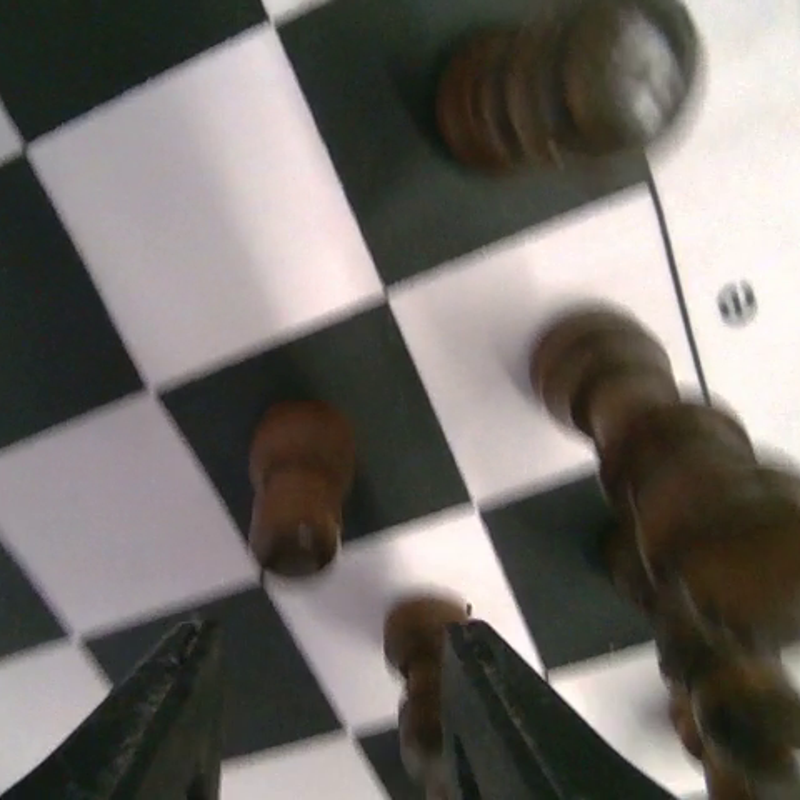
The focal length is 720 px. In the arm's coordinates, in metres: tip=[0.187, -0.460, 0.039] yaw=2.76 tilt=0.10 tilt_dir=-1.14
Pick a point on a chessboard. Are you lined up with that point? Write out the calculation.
Chessboard: at (17, 234)
Where the gripper would land: (342, 557)
Gap right in the image ≈ -0.045 m
Gap up in the image ≈ 0.052 m
Image right, in the arm's axes = (cos(yaw), sin(yaw)) = (cos(2.76), sin(2.76)) = (-0.928, 0.372)
Image up, in the arm's axes = (-sin(yaw), cos(yaw)) = (-0.372, -0.928)
Move = gap right × image right + gap up × image up = -0.045 × (-0.928, 0.372) + 0.052 × (-0.372, -0.928) = (0.022, -0.065) m
Target = tip + move = (0.187, -0.460) + (0.022, -0.065) = (0.209, -0.525) m
Length of the move = √(0.022² + (-0.065)²) = 0.069 m
Lined up (within 0.02 m)? 0.069 ≥ 0.02, so no
